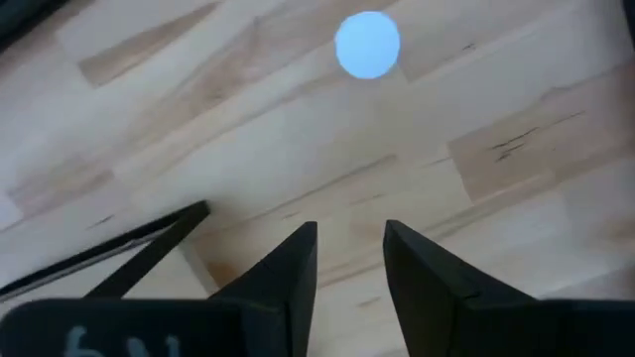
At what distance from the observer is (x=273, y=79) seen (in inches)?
7.87

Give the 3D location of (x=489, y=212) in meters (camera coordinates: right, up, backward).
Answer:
(0.116, -0.022, -0.209)

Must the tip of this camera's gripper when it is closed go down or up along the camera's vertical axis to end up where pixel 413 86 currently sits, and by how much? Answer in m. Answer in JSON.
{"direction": "up", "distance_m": 0.075}

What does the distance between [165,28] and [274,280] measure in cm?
19.8

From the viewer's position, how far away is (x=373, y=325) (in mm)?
249

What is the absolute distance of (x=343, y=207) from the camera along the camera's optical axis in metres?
0.22

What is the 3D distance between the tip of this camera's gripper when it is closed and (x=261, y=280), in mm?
50

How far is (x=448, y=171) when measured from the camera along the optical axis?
20.3 centimetres

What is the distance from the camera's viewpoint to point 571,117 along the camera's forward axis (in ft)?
0.61

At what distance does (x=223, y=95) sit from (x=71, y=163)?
13.6 cm

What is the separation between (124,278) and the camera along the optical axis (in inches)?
5.40

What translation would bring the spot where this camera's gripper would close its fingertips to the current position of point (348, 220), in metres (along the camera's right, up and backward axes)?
(0.013, -0.010, -0.113)

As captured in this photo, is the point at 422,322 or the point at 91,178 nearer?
the point at 422,322

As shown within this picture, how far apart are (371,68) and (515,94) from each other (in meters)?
0.11

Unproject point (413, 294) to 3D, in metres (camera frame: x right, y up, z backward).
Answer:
(0.025, -0.029, -0.081)

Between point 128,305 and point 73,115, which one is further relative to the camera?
point 73,115

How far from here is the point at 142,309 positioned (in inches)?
1.30

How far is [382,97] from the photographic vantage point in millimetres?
194

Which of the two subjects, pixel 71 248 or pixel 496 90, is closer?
pixel 496 90

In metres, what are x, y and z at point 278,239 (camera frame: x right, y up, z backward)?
(-0.028, -0.044, -0.233)

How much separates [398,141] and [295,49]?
0.284 ft

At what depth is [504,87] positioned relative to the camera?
0.605 ft

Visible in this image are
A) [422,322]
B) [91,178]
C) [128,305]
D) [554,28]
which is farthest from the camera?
[91,178]

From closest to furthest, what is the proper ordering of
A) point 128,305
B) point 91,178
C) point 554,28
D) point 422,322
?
point 128,305
point 422,322
point 554,28
point 91,178

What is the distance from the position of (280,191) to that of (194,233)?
0.08m

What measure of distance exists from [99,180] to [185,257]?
0.311ft

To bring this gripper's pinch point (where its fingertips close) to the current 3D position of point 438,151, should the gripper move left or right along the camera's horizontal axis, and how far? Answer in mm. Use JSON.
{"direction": "right", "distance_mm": 68}
